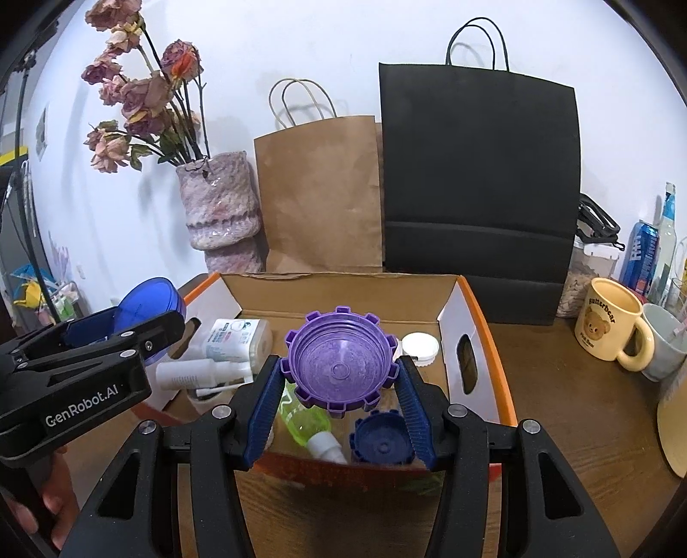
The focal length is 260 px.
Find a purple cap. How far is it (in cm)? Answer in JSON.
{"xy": [341, 363], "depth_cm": 12.1}
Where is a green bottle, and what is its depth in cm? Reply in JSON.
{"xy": [303, 423], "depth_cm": 18.0}
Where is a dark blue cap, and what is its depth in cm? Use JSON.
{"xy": [382, 442], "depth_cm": 18.3}
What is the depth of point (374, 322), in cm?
13.1
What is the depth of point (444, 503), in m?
0.04
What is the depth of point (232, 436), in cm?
6.6
